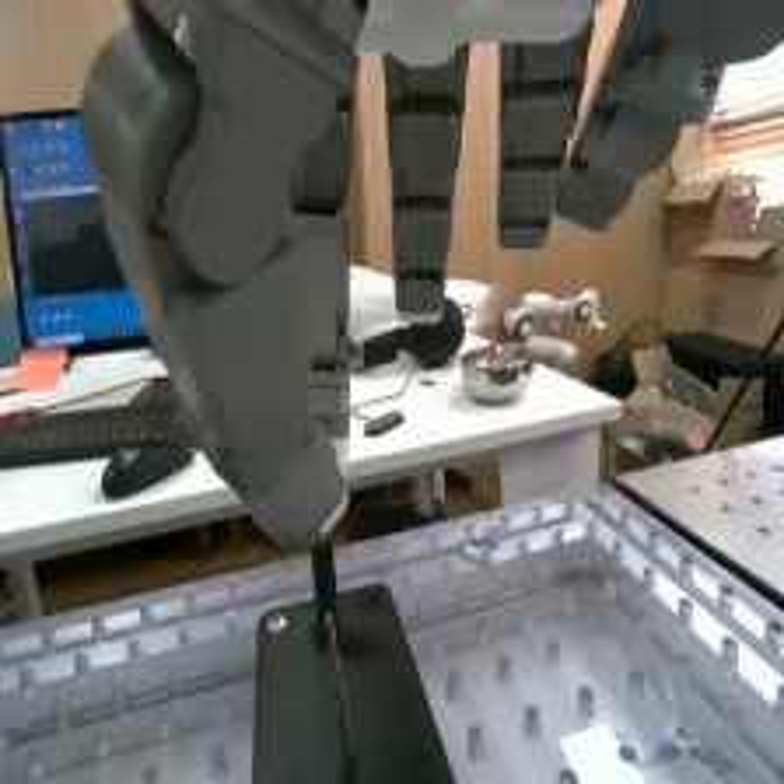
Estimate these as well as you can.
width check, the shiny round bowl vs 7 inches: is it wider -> no
